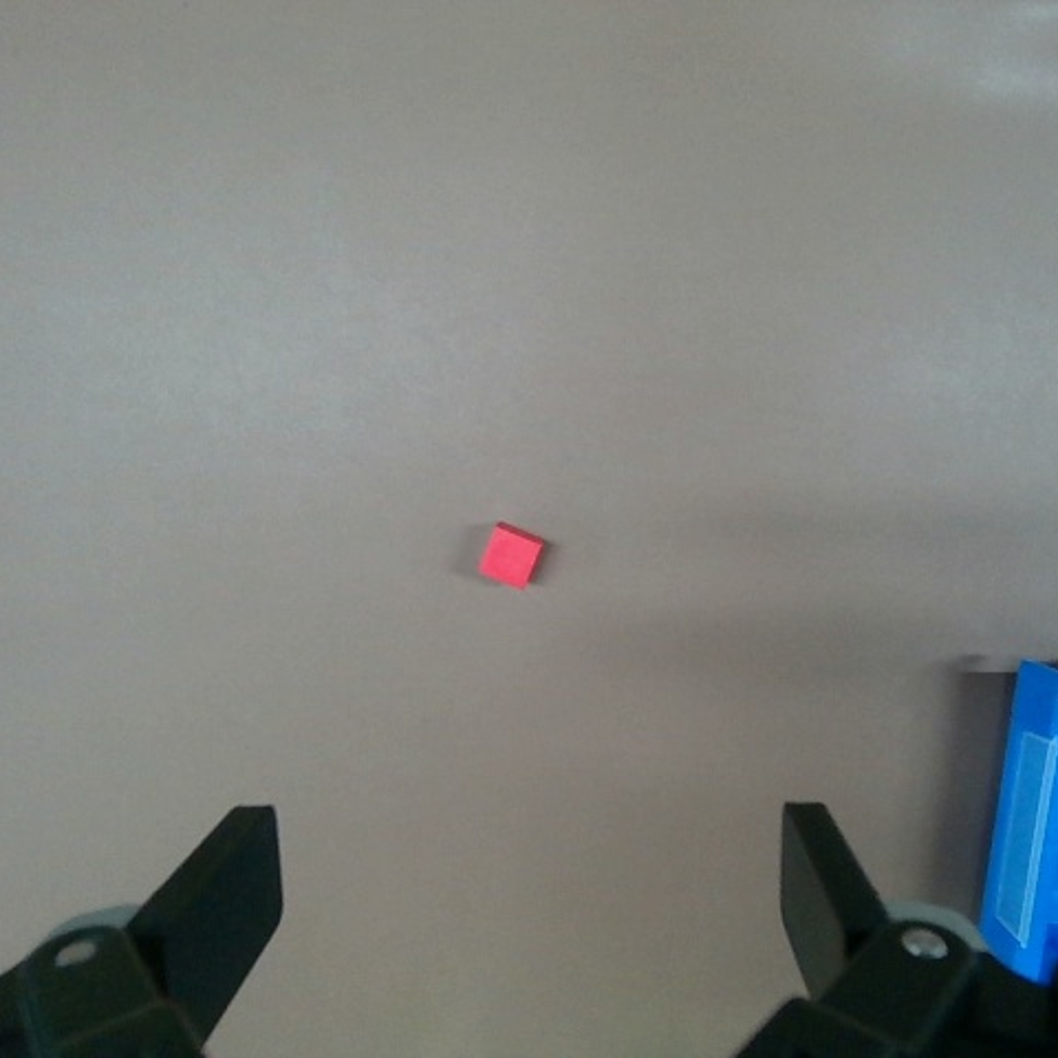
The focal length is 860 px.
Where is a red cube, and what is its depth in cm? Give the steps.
Position in the image: (514, 552)
Edges: (500, 582), (521, 529)
Size in pixels = sqrt((521 - 500)^2 + (582 - 529)^2) = 57 px
Actual size: about 4.0 cm
Depth = focal length * actual size / size in pixels = 860 * 4.0 / 57 = 60.4 cm
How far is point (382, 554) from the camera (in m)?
0.629
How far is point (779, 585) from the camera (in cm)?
63.8
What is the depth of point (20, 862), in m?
0.653
